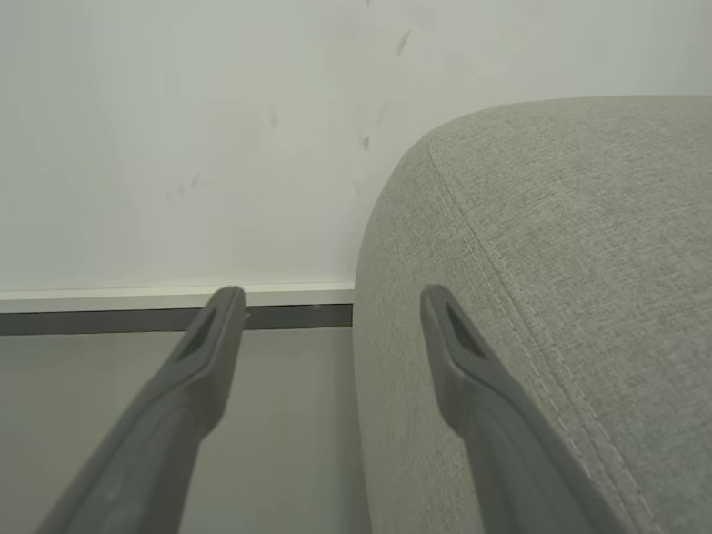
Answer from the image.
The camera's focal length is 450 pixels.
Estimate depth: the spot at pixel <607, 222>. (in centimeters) 15.9 cm
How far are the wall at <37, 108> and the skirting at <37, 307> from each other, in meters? 0.240 m
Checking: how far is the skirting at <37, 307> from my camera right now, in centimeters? 51.3 cm
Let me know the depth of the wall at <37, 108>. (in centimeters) 40.5 cm
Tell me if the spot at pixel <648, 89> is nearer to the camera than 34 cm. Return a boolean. False
